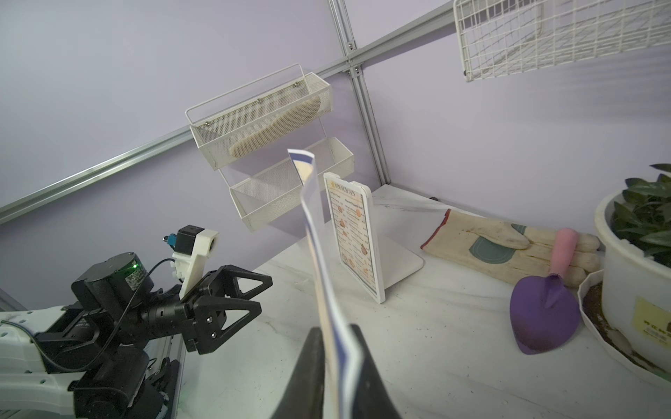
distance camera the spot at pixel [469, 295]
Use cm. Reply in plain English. Roughly 39.5 centimetres from the viewpoint.
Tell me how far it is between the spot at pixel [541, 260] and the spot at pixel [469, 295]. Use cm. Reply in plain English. roughly 12.9 centimetres
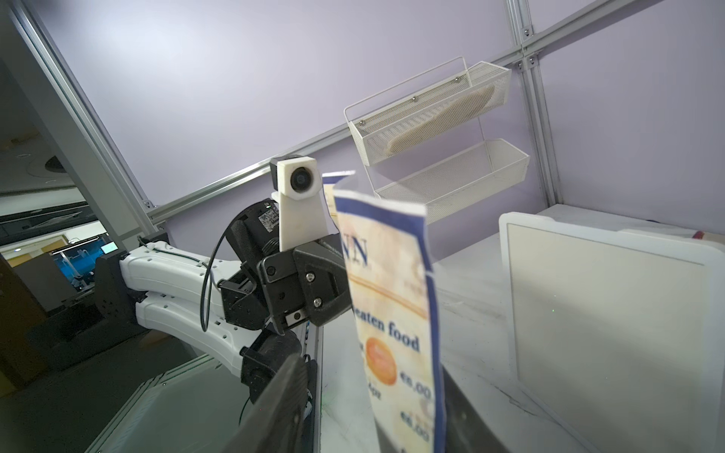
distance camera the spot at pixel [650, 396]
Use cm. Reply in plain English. Roughly 19.5 centimetres from the viewpoint.
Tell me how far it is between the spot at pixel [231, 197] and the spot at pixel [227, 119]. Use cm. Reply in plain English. roughly 17.6 centimetres
